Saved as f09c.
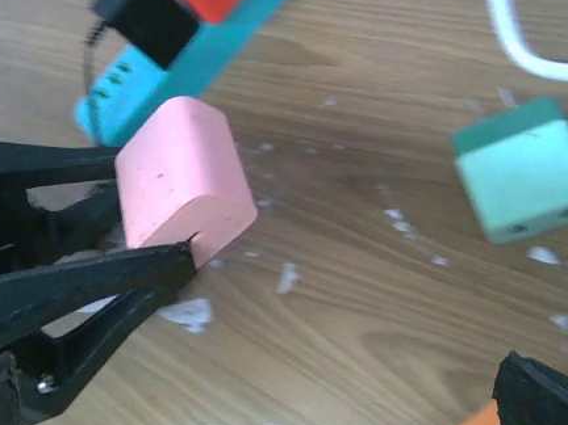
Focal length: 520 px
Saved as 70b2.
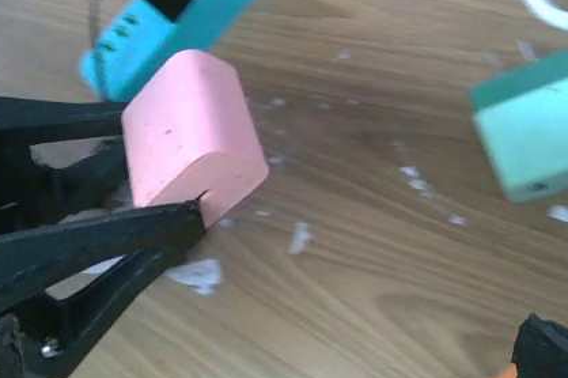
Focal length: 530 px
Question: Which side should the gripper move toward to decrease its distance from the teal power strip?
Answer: left

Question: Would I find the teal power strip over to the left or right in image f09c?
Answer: left

